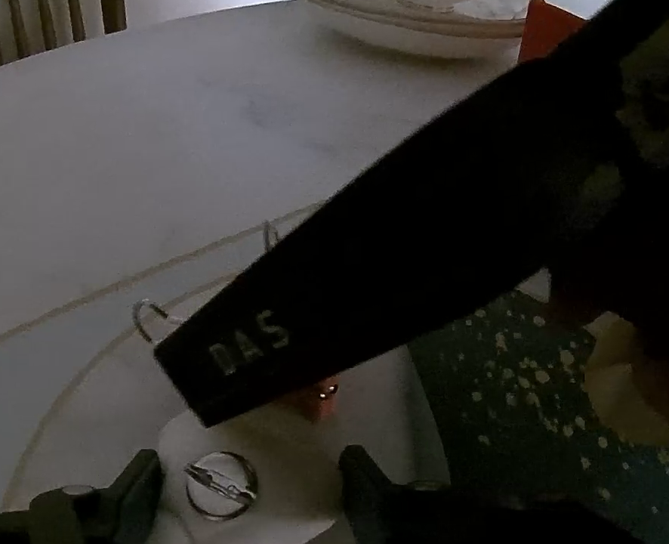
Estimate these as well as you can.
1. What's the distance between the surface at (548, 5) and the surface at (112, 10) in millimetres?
884 millimetres
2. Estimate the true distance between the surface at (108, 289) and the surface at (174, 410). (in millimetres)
66 millimetres
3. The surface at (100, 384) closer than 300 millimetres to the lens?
Yes
